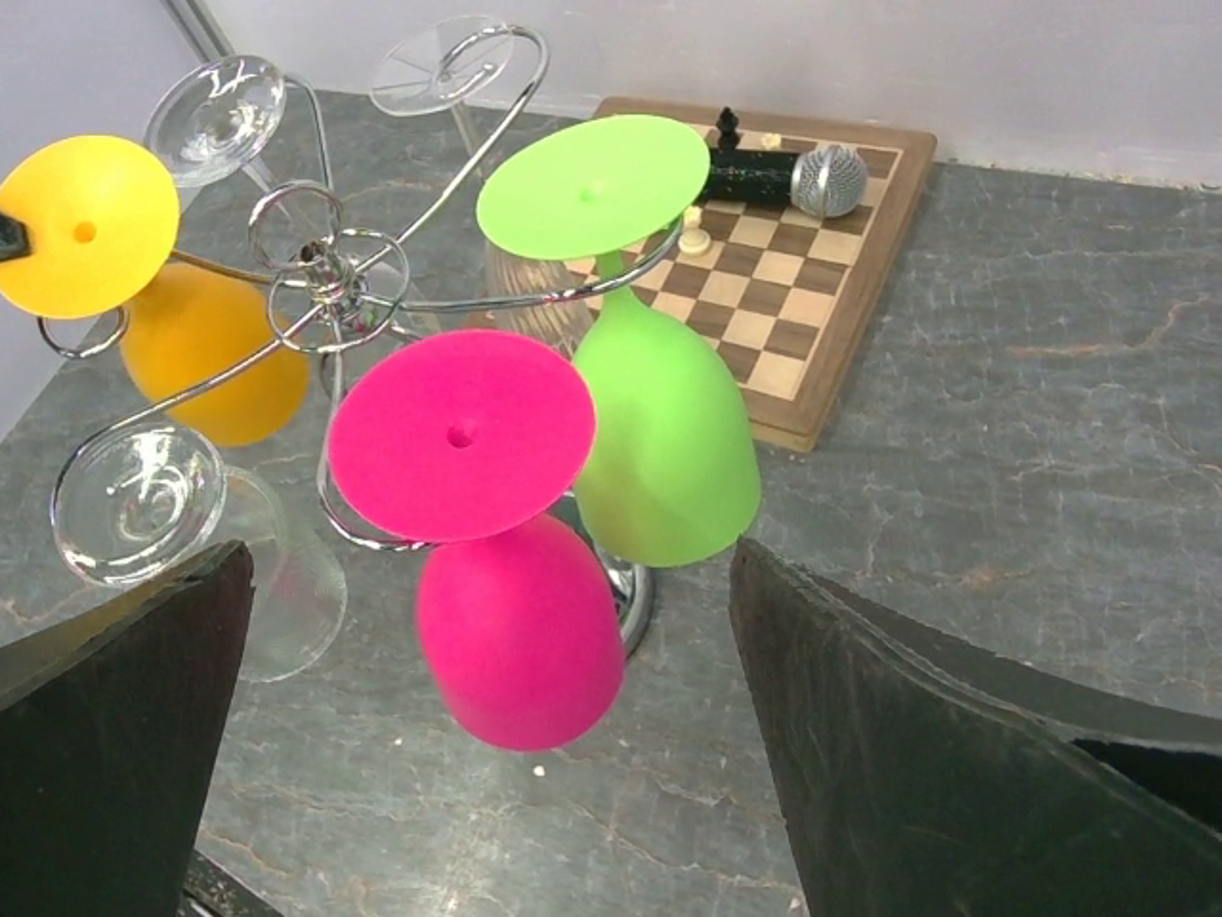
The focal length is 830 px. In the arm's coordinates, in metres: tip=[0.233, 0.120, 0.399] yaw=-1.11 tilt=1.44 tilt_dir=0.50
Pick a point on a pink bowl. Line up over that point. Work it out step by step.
Pink bowl: pixel (512, 606)
Spot straight below the gripper: (693, 835)
Offset right in the image ~ -0.030 m
Offset up in the image ~ 0.041 m
Image right, in the arm's axes = (cos(yaw), sin(yaw)) = (cos(-1.11), sin(-1.11)) = (0.445, -0.896)
Image up, in the arm's axes = (-sin(yaw), cos(yaw)) = (0.896, 0.445)
Move = offset right * image right + offset up * image up = -0.030 * (0.445, -0.896) + 0.041 * (0.896, 0.445) = (0.023, 0.045) m
Target = tip + move = (0.233, 0.120) + (0.023, 0.045) = (0.256, 0.165) m
Length of the move = sqrt(0.023**2 + 0.045**2) = 0.051 m
Lined up already (within 0.02 m)? 0.051 >= 0.02, so no
